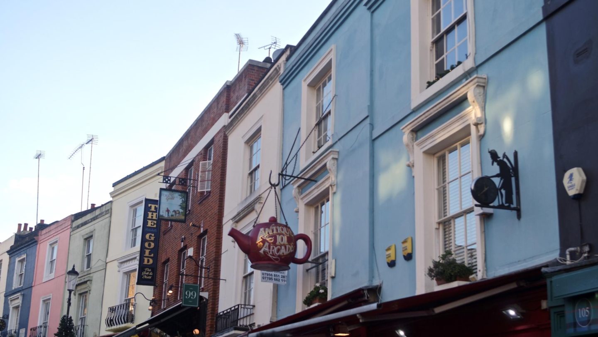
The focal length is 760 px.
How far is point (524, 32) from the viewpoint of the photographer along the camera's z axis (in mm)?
8562

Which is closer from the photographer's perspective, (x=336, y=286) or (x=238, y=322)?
(x=336, y=286)

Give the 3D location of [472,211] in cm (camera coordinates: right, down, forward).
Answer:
(209, 51, 921)

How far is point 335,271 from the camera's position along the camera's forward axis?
12.3m

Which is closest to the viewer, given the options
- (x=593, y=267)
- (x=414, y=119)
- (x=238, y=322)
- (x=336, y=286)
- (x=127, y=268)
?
(x=593, y=267)

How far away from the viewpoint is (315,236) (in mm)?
13836

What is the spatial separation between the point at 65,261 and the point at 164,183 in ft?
27.5

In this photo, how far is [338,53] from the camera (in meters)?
13.8

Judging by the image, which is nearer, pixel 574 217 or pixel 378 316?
pixel 574 217

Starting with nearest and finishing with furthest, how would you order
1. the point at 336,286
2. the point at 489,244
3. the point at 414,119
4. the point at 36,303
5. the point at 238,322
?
the point at 489,244, the point at 414,119, the point at 336,286, the point at 238,322, the point at 36,303

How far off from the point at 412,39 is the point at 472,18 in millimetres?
1533

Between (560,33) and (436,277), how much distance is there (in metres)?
3.16

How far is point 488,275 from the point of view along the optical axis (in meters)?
8.48

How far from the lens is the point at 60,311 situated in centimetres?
2966

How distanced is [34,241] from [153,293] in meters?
12.8

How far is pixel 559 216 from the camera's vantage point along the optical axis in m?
7.55

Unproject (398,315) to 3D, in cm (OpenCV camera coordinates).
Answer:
(112, 166, 861)

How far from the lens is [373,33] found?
41.2 ft

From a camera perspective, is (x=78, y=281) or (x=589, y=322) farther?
(x=78, y=281)

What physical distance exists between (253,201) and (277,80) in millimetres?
2690

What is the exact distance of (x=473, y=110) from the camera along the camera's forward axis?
29.9 ft

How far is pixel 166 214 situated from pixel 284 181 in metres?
6.67

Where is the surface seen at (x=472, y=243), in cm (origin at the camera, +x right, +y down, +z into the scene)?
(208, 90, 916)
